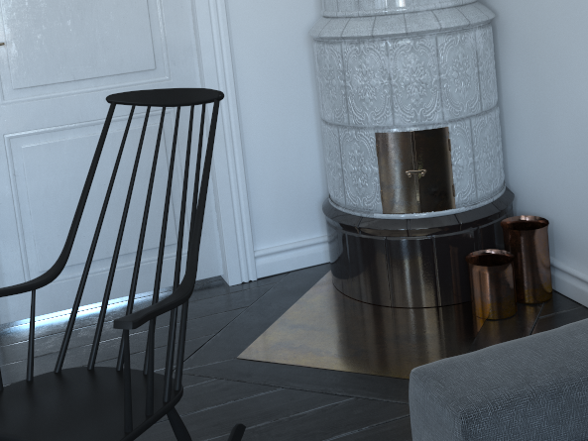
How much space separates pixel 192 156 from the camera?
3.66 metres

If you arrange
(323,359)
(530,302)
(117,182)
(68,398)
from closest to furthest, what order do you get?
1. (68,398)
2. (323,359)
3. (530,302)
4. (117,182)

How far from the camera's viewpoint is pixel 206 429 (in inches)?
106

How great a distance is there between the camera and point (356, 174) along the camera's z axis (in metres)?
3.32

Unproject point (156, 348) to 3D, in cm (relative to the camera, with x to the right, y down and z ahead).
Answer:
(-49, 45, 327)

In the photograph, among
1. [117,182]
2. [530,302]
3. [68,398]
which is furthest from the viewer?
[117,182]

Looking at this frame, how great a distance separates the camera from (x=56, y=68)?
3.39 metres

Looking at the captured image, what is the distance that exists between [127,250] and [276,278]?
63 centimetres

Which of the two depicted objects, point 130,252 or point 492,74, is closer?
point 492,74

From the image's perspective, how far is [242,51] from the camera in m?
3.57

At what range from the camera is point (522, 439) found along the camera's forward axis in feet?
5.69

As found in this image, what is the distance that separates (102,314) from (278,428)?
24.9 inches

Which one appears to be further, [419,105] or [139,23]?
[139,23]

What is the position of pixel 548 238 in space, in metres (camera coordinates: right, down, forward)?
(0.96, 0.06, 3.36)

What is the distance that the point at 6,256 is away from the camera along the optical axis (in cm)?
351

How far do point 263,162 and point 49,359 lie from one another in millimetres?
1136

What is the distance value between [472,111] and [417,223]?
458 mm

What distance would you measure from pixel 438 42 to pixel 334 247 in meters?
0.93

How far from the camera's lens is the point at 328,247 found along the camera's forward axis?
3662 mm

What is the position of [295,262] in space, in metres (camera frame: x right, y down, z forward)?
(0.01, 0.17, 3.85)

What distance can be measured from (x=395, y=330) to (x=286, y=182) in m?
0.89

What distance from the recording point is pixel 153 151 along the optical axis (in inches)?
142
